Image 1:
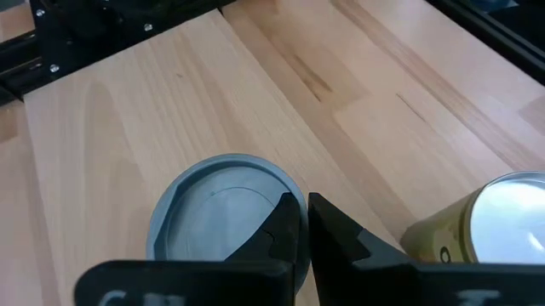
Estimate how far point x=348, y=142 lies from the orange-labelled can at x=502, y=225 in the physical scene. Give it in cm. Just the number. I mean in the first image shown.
14.1
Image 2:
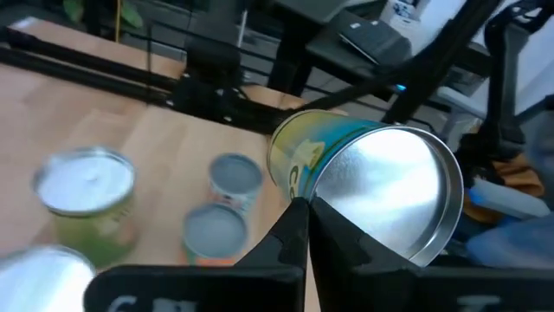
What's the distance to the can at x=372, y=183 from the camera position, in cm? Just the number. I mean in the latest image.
13.2
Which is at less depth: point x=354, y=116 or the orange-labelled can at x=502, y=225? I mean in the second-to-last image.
orange-labelled can at x=502, y=225
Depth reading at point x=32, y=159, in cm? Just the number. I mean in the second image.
37.0
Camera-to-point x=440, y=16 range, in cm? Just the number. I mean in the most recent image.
243.2
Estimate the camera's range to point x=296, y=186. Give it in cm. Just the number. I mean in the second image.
12.5
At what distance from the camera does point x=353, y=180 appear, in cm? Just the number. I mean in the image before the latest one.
23.2
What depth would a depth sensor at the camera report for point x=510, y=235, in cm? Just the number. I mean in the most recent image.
85.6
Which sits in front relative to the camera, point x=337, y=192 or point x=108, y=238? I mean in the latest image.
point x=337, y=192
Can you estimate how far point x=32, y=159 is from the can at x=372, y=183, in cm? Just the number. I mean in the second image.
44.3
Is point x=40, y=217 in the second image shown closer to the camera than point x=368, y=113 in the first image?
nope
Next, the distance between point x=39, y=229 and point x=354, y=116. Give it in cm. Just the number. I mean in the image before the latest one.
29.8
